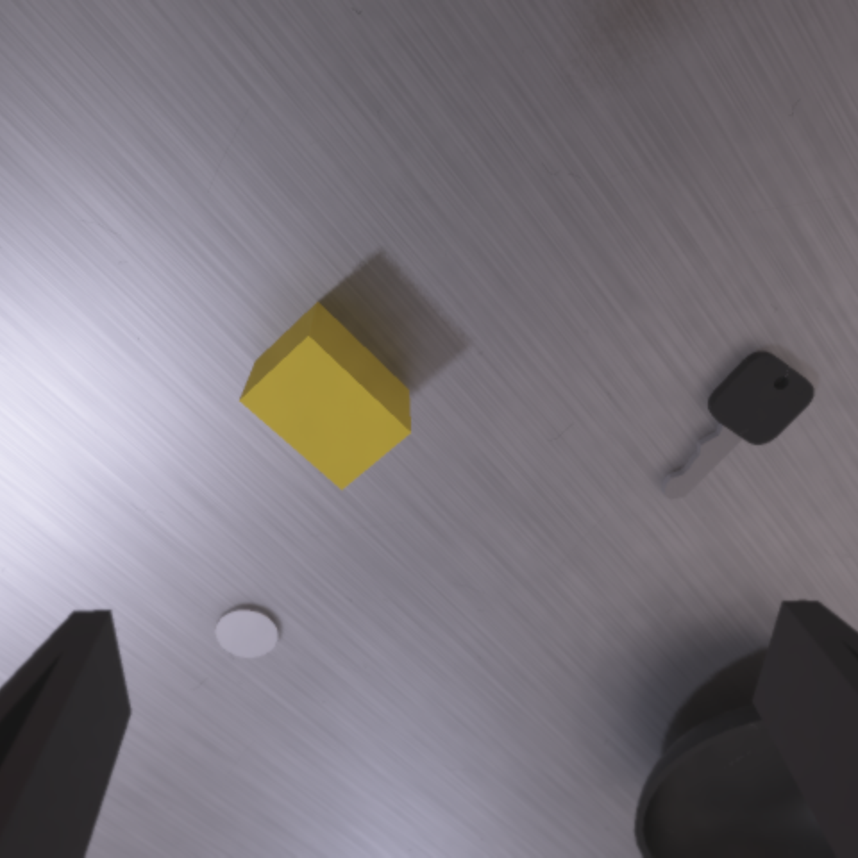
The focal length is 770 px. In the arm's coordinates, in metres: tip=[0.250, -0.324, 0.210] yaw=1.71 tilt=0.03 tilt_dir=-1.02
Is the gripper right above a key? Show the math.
Key: at (744, 415)
Where the gripper would land: (418, 328)
Gap right in the picture ≈ 0.092 m
Gap up in the picture ≈ -0.024 m
Picture right, in the arm's axes = (cos(yaw), sin(yaw)) = (cos(1.71), sin(1.71)) = (-0.139, 0.990)
Picture up, in the arm's axes = (-sin(yaw), cos(yaw)) = (-0.990, -0.139)
Move = gap right × picture right + gap up × picture up = 0.092 × (-0.139, 0.990) + (-0.024) × (-0.990, -0.139) = (0.011, 0.094) m
Target = tip + move = (0.250, -0.324) + (0.011, 0.094) = (0.261, -0.230) m
Length of the move = √(0.011² + 0.094²) = 0.095 m
Lined up (within 0.02 m)? 0.095 ≥ 0.02, so no
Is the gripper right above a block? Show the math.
Block: at (328, 397)
Where the gripper would land: (418, 328)
Gap right in the picture ≈ -0.022 m
Gap up in the picture ≈ -0.008 m
Picture right, in the arm's axes = (cos(yaw), sin(yaw)) = (cos(1.71), sin(1.71)) = (-0.139, 0.990)
Picture up, in the arm's axes = (-sin(yaw), cos(yaw)) = (-0.990, -0.139)
Move = gap right × picture right + gap up × picture up = -0.022 × (-0.139, 0.990) + (-0.008) × (-0.990, -0.139) = (0.011, -0.021) m
Target = tip + move = (0.250, -0.324) + (0.011, -0.021) = (0.261, -0.345) m
Length of the move = √(0.011² + (-0.021)²) = 0.024 m
Lined up (within 0.02 m)? 0.024 ≥ 0.02, so no
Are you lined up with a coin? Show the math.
Coin: at (247, 631)
Where the gripper would land: (418, 328)
Gap right in the picture ≈ -0.054 m
Gap up in the picture ≈ -0.105 m
Picture right, in the arm's axes = (cos(yaw), sin(yaw)) = (cos(1.71), sin(1.71)) = (-0.139, 0.990)
Picture up, in the arm's axes = (-sin(yaw), cos(yaw)) = (-0.990, -0.139)
Move = gap right × picture right + gap up × picture up = -0.054 × (-0.139, 0.990) + (-0.105) × (-0.990, -0.139) = (0.111, -0.039) m
Target = tip + move = (0.250, -0.324) + (0.111, -0.039) = (0.361, -0.363) m
Length of the move = √(0.111² + (-0.039)²) = 0.118 m
Lined up (within 0.02 m)? 0.118 ≥ 0.02, so no
